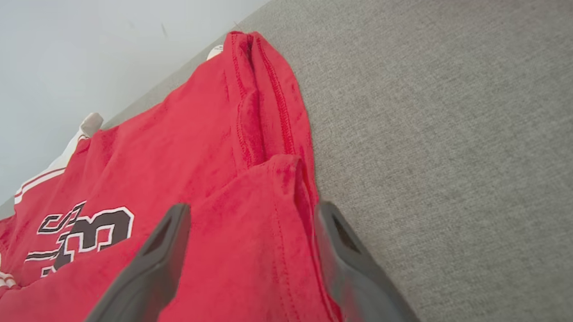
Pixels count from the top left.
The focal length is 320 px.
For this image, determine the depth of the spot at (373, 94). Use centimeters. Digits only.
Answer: 18.9
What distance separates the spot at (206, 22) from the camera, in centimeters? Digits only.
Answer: 52.6
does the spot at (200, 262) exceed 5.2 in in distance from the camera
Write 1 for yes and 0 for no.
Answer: 1
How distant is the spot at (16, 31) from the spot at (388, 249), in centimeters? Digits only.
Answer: 62.4
